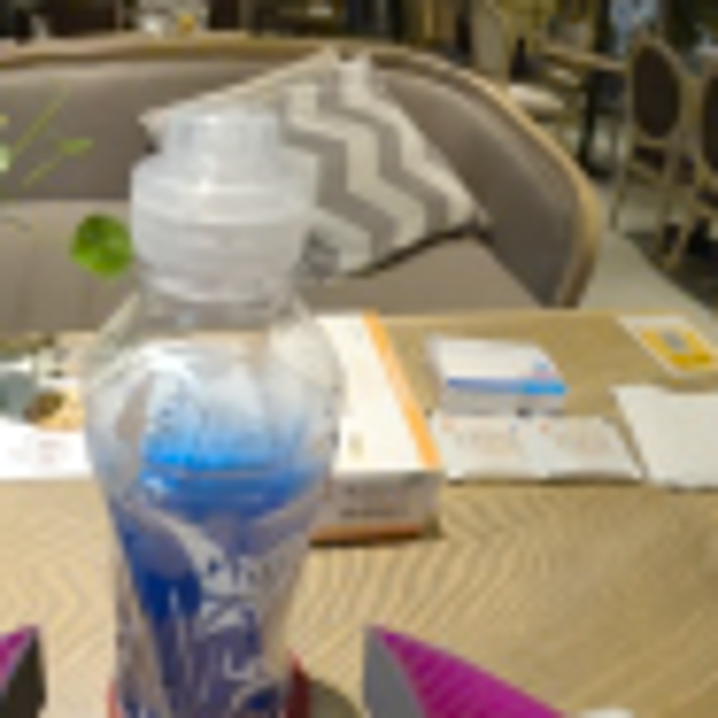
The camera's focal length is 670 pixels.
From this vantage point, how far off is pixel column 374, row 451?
approx. 34.8 cm
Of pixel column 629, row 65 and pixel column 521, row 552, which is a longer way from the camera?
pixel column 629, row 65
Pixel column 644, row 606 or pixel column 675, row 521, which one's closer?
pixel column 644, row 606
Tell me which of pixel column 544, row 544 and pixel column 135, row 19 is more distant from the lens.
pixel column 135, row 19
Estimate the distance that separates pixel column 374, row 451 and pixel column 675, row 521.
approx. 22.4 cm
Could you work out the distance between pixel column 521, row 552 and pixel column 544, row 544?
approx. 1.7 cm
